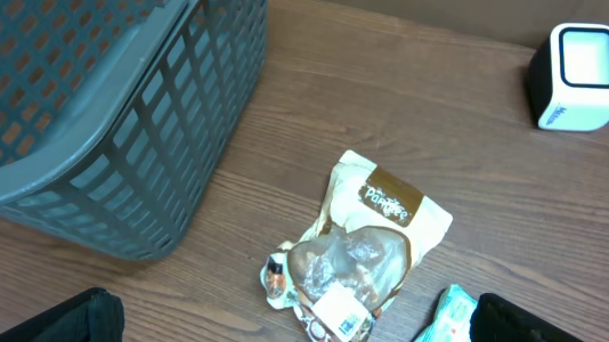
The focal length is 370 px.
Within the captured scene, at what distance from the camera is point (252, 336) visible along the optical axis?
1.282ft

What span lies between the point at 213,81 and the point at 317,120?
20.6cm

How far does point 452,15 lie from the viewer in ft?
2.036

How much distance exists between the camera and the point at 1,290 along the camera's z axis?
0.409m

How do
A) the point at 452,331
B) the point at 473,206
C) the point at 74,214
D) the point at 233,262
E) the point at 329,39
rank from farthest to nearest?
1. the point at 329,39
2. the point at 473,206
3. the point at 233,262
4. the point at 452,331
5. the point at 74,214

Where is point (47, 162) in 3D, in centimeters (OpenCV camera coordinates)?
(-12.9, -0.4, 18.0)

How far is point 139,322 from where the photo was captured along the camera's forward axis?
396 mm

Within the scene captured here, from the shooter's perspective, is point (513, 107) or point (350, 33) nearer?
point (513, 107)

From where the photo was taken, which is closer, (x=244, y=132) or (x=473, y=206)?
(x=473, y=206)

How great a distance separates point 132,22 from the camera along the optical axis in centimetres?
58.4

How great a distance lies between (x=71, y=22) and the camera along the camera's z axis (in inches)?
19.15

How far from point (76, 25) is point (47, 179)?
0.419 metres

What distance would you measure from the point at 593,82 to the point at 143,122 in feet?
1.761

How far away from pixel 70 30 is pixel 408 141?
1.582ft

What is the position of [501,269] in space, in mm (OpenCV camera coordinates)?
(227, 114, 430)

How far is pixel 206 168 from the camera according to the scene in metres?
0.409

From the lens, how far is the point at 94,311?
0.277ft

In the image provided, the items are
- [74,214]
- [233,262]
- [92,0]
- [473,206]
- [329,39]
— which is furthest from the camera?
[329,39]

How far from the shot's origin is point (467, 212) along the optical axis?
46.5 centimetres

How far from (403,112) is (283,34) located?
0.239 metres

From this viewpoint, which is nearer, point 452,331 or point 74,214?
point 74,214

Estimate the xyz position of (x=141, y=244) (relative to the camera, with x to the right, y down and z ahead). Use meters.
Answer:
(-0.151, 0.068, 0.337)
